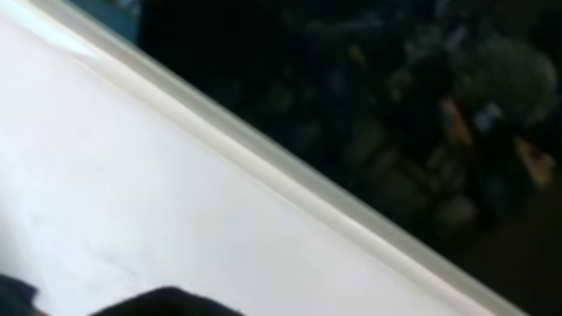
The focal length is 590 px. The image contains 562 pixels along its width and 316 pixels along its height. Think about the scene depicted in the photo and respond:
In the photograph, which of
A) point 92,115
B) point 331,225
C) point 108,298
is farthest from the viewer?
point 108,298

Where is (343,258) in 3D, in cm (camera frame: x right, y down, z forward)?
(7.2, 11.8, 70.6)

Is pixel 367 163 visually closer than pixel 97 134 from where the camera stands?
No

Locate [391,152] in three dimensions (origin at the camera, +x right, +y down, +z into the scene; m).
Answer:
(0.123, -0.006, 0.688)

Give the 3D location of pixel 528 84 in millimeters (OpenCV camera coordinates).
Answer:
(257, -77, 647)

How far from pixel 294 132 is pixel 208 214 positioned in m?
0.136

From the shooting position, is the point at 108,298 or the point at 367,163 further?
the point at 108,298

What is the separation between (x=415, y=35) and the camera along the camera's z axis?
62.2cm

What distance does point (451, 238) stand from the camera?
2.438ft

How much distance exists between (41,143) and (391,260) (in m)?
0.424

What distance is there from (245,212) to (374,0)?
268 millimetres

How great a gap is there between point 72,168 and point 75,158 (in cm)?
1.7

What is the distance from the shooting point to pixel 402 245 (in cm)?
71.2

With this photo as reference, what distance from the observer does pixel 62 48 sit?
0.590 metres

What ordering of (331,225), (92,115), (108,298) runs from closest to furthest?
(92,115) < (331,225) < (108,298)

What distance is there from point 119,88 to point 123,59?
3.1 centimetres

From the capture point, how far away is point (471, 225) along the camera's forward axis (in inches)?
28.91

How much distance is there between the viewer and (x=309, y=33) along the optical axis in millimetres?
622

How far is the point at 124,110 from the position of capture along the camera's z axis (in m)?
0.622

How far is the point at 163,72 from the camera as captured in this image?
631 millimetres

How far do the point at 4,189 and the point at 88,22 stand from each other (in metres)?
0.230

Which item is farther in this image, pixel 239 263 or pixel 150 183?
pixel 239 263

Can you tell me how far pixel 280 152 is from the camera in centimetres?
67.8
